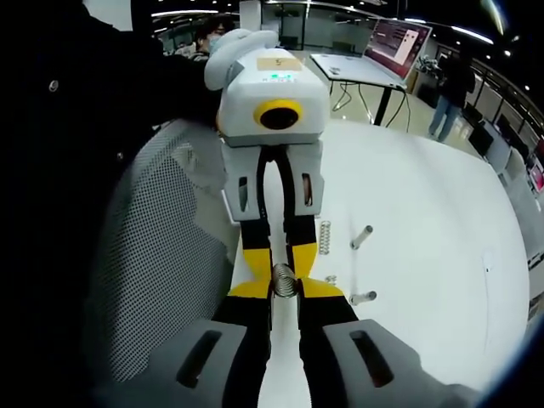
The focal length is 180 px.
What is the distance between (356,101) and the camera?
77.56 inches

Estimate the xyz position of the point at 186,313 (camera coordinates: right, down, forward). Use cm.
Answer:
(-12.3, 14.7, 18.3)

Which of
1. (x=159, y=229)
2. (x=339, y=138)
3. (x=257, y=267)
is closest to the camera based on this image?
(x=257, y=267)

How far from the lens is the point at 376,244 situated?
26.1cm

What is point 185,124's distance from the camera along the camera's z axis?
0.688 ft

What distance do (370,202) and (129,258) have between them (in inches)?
14.96

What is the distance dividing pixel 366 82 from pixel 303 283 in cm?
53.4

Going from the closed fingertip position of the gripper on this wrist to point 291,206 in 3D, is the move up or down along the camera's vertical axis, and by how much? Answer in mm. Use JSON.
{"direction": "up", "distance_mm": 58}

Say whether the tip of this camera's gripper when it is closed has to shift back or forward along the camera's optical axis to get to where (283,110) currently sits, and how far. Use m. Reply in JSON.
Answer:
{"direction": "back", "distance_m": 0.038}

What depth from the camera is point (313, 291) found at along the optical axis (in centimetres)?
8.7

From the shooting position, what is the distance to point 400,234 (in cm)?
26.9

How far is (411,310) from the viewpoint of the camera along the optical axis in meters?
0.187

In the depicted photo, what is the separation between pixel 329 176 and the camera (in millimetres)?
351

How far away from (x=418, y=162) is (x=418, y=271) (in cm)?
31.7

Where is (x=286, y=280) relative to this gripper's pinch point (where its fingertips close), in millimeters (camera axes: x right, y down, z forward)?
(1, -8, -9)

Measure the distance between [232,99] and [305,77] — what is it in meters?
0.040

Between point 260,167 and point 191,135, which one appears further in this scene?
point 191,135

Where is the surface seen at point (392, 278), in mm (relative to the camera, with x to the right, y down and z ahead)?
(178, 120, 225)

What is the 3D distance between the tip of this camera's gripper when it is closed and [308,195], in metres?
0.072

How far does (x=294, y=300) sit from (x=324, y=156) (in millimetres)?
299

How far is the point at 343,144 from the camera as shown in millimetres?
414

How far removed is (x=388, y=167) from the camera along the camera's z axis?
36.9 cm

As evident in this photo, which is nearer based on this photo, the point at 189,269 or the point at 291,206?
the point at 291,206

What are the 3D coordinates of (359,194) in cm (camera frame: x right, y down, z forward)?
(15.6, -1.6, 32.3)

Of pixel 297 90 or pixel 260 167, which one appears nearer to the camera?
pixel 297 90

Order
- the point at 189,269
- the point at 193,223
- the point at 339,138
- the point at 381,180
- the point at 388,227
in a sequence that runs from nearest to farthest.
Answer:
the point at 189,269, the point at 193,223, the point at 388,227, the point at 381,180, the point at 339,138

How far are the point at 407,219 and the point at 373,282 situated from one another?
5.95 inches
